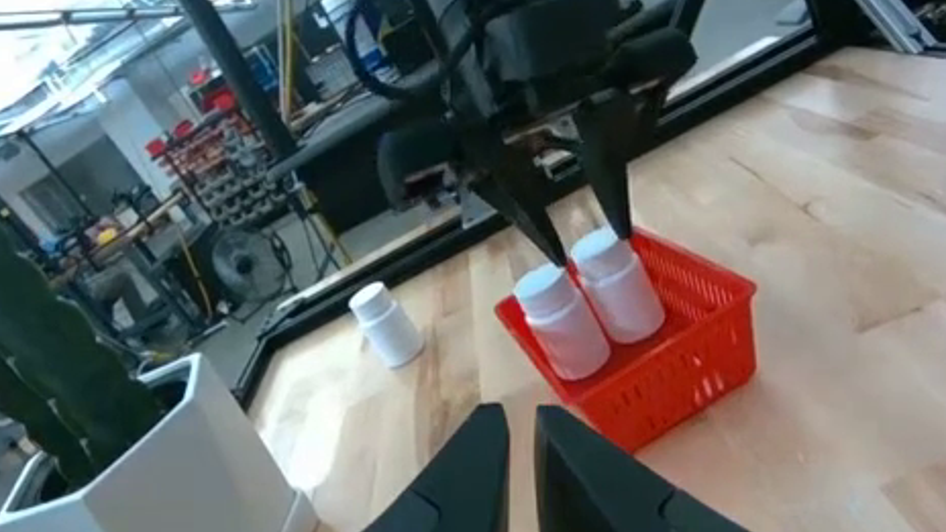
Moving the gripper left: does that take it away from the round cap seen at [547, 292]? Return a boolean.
true
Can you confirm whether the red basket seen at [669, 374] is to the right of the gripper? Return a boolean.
true
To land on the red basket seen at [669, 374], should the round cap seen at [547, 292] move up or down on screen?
down
